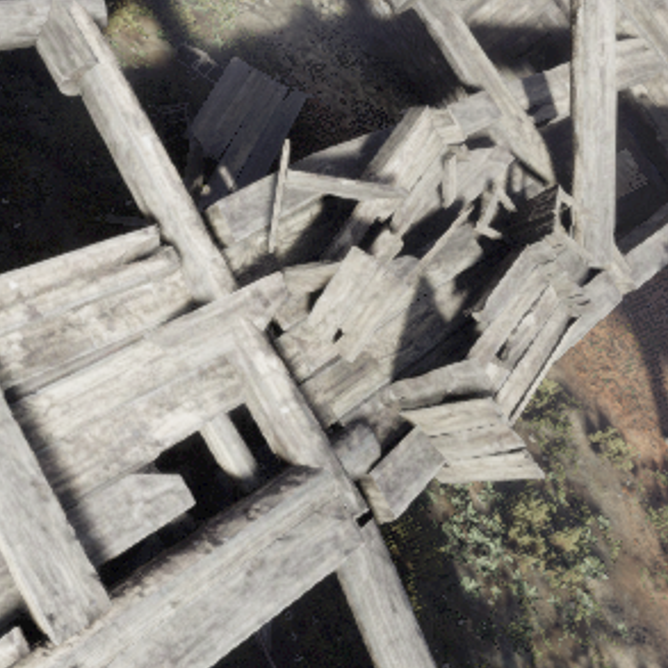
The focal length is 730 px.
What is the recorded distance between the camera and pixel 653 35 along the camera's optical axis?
11468 mm

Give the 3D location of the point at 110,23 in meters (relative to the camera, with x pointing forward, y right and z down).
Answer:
(11.34, -3.80, -5.28)

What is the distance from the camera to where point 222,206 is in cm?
598

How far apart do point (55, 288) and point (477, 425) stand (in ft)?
11.2

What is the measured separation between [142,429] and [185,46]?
8.46m

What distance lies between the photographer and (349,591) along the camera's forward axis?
600 cm

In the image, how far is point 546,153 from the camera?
8.84 m

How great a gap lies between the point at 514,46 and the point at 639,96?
2.42 meters

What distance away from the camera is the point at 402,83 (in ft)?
49.6

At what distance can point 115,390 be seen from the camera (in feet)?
17.4

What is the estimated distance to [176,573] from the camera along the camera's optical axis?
5027 mm

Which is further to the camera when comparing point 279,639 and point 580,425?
point 580,425

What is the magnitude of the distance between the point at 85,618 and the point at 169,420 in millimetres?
1357

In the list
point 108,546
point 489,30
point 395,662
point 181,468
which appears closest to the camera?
point 108,546

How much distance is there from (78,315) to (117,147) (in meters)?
1.49

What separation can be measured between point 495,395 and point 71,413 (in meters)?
3.74

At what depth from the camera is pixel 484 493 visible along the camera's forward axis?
1074 cm

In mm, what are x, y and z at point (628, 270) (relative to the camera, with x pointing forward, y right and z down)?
(8969, 3364, -841)

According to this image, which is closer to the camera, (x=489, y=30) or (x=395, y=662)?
(x=395, y=662)

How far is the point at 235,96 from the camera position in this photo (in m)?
11.3

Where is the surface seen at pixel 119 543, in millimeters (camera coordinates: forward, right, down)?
(5022, -1432, 1322)

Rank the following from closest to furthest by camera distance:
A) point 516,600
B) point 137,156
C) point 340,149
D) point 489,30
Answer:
1. point 137,156
2. point 340,149
3. point 516,600
4. point 489,30

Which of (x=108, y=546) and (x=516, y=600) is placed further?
(x=516, y=600)
